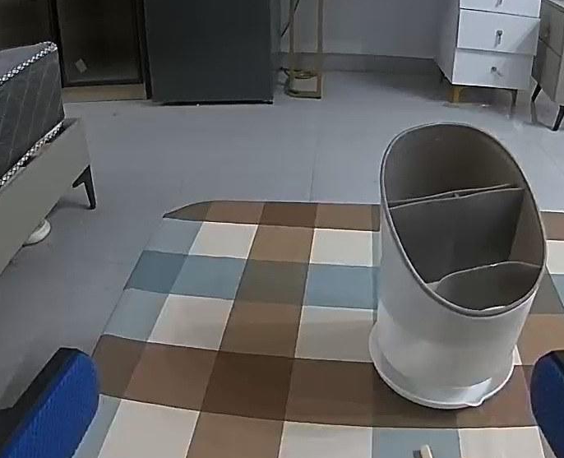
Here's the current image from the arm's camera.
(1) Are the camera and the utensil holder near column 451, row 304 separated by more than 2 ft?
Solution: No.
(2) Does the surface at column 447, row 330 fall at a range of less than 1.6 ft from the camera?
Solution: Yes.
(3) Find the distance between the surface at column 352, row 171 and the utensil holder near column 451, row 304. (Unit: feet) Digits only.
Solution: 3.9
